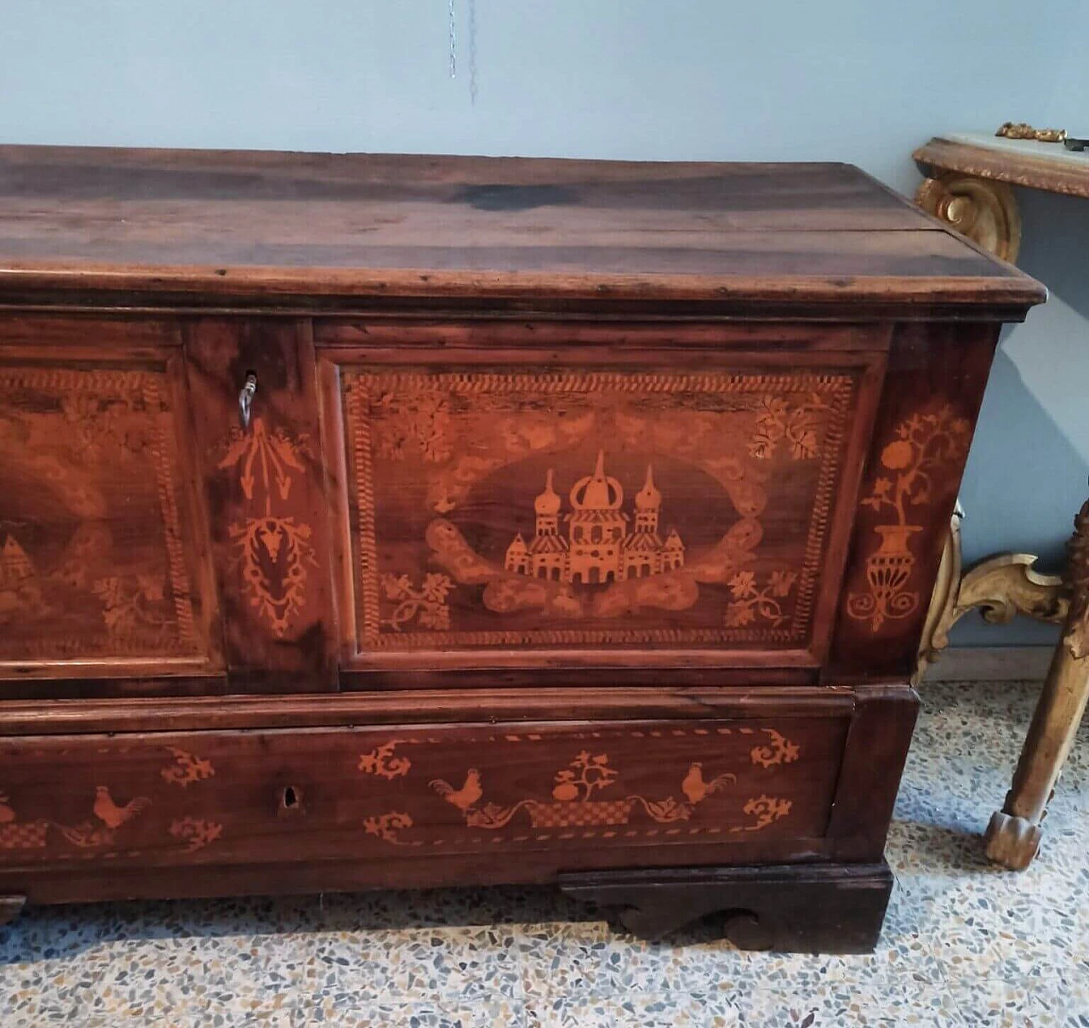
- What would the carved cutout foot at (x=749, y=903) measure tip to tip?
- 0.33 m.
